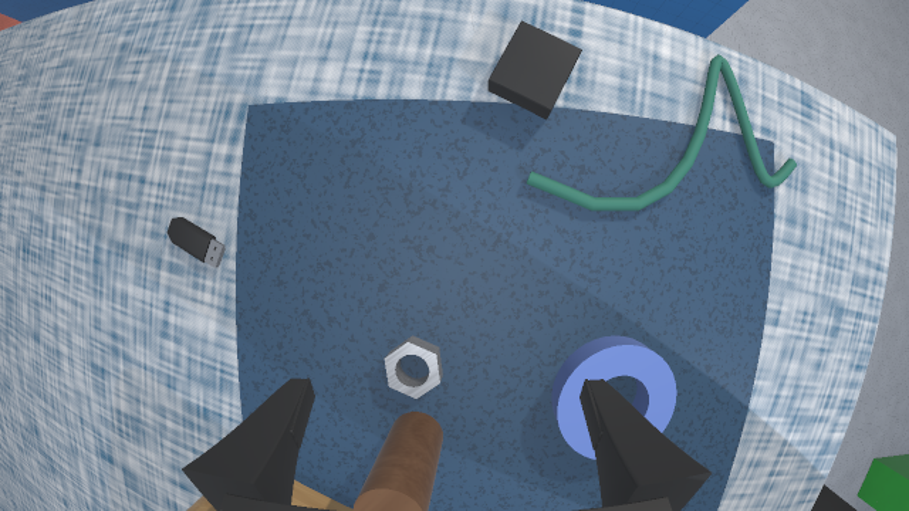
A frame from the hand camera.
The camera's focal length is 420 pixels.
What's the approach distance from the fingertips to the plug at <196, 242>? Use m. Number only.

0.097

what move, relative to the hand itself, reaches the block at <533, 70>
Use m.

right 0.040, up 0.083, forward 0.115

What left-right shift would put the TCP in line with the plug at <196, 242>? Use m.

left 0.144

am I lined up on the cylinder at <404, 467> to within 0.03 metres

No.

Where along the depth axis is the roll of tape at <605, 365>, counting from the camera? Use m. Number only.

0.187

